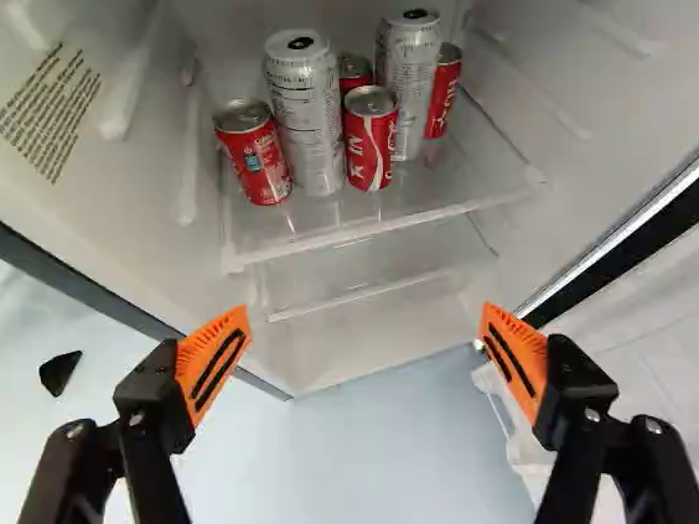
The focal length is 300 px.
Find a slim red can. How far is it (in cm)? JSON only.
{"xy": [371, 105], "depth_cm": 29.0}
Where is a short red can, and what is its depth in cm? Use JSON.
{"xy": [450, 58], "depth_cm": 34.2}
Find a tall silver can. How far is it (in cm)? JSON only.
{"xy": [409, 36], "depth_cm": 27.4}
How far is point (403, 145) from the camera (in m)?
0.373
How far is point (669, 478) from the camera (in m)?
0.083
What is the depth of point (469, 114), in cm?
47.6
